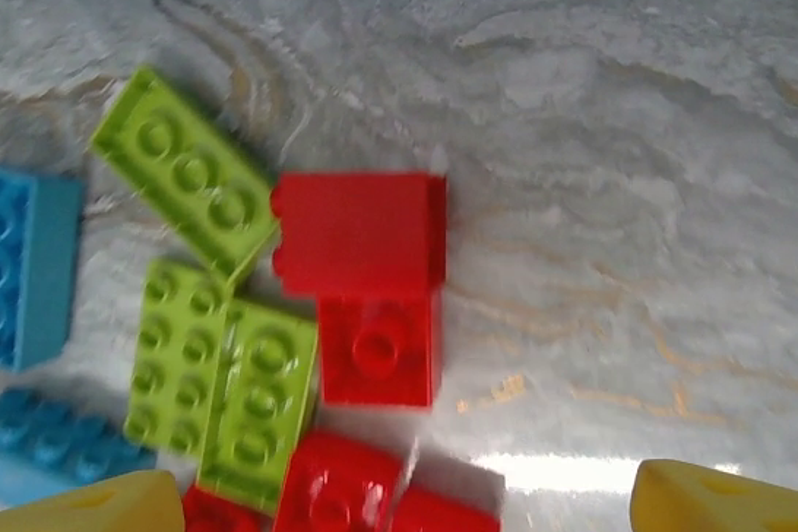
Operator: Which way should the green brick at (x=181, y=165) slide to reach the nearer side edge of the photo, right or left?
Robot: Left.
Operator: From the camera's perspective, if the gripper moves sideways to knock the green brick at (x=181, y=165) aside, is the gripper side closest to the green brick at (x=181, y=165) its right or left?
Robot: Left.
